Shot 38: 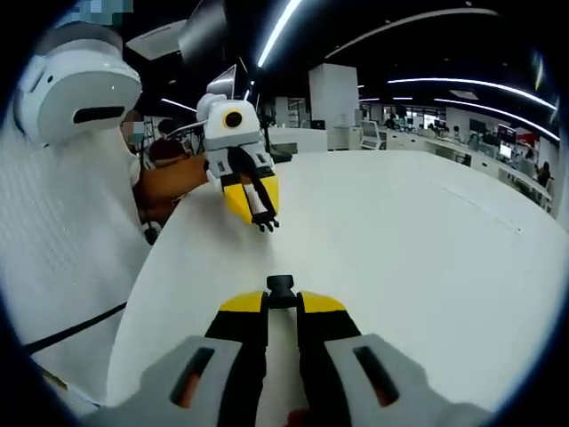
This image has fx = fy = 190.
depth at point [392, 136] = 255 centimeters
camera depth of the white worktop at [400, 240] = 20 centimeters
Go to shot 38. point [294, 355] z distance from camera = 9 centimeters
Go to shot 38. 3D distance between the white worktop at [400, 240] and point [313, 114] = 552 centimeters
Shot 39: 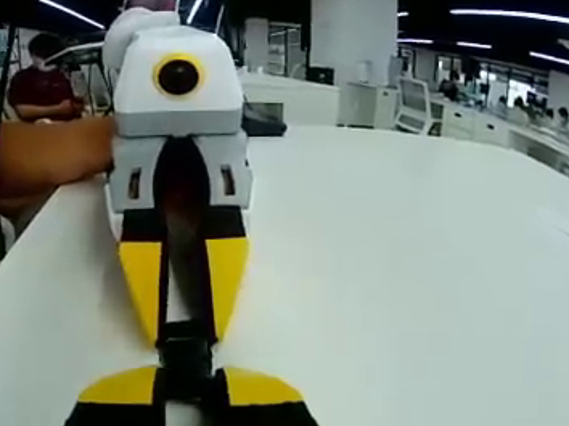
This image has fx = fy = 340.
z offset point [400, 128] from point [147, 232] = 323 centimeters
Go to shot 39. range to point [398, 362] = 15 centimeters
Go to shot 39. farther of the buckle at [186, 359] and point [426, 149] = point [426, 149]
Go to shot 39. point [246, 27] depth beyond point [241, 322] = 523 centimeters
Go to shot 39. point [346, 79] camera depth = 460 centimeters
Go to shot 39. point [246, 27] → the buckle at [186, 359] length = 625 centimeters
